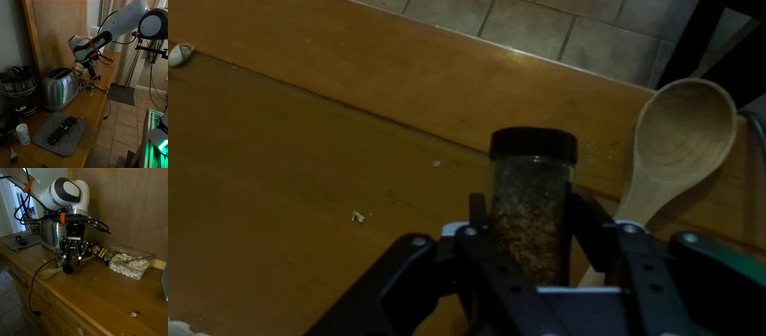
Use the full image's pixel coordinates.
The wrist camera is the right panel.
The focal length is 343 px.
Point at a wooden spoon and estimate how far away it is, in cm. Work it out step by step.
Pixel: (686, 126)
Edge pixels: (633, 143), (721, 163)
Size in the image = √((721 - 633)² + (163 - 143)²) = 90 px
Real size ≈ 5.1 cm
Distance = focal length × real size / size in the image = 343 × 5.1 / 90 = 19.4 cm
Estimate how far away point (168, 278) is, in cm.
22.1
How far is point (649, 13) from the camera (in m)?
1.27
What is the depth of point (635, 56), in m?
1.24
